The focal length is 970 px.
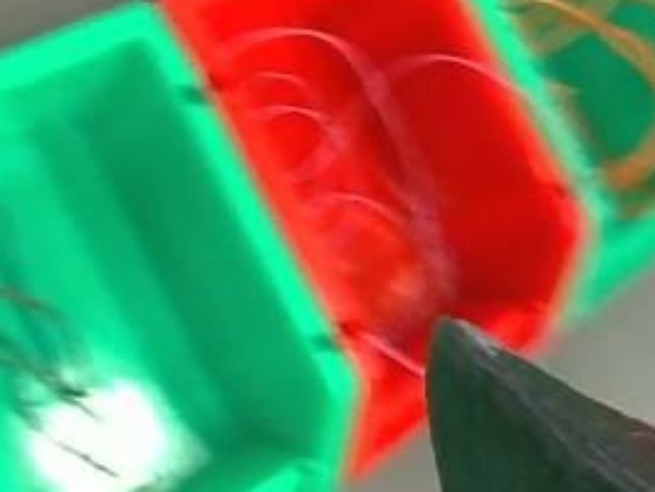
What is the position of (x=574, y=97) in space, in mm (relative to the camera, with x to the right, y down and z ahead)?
(118, -73, 495)

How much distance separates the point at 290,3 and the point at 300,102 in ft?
0.18

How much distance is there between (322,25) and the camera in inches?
16.47

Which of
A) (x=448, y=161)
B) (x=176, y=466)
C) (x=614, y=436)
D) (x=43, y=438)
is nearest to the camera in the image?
(x=614, y=436)

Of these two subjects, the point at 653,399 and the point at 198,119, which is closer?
the point at 198,119

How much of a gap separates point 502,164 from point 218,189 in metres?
0.13

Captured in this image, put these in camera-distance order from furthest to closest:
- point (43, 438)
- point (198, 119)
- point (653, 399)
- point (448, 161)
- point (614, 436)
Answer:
point (653, 399)
point (448, 161)
point (43, 438)
point (198, 119)
point (614, 436)

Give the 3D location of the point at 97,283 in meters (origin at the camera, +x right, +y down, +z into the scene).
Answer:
(-0.086, 0.014, 0.353)

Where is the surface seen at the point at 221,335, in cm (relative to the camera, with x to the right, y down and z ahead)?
(-3.9, 3.2, 35.1)

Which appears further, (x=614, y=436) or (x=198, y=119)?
(x=198, y=119)

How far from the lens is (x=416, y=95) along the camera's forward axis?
40.1 cm

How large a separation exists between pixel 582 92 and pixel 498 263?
12.7 cm

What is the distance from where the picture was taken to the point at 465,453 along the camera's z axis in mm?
133

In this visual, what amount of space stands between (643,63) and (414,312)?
0.505ft

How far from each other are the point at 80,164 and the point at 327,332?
0.393ft

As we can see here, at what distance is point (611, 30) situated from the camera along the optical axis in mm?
449

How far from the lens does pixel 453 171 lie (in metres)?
0.41

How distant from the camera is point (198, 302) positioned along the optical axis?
0.35m

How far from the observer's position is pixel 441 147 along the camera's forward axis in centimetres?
40.5

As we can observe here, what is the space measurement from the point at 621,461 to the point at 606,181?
15.02 inches

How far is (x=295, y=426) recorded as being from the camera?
1.096 ft

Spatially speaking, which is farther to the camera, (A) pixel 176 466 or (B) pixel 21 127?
(A) pixel 176 466

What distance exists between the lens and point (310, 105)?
417 millimetres
